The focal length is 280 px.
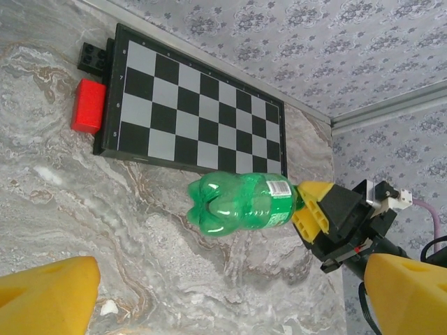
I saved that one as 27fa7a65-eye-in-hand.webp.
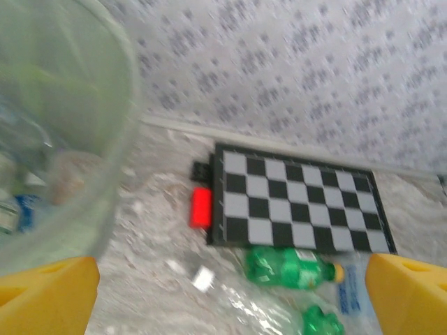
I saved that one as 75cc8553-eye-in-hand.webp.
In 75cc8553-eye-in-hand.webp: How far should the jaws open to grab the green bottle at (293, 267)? Probably around 0.059 meters.
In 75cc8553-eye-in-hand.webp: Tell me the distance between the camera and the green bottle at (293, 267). I'd estimate 0.409 meters.
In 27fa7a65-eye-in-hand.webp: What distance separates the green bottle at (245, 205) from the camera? 0.254 meters or so.
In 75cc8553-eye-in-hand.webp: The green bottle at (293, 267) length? That's around 0.150 meters.
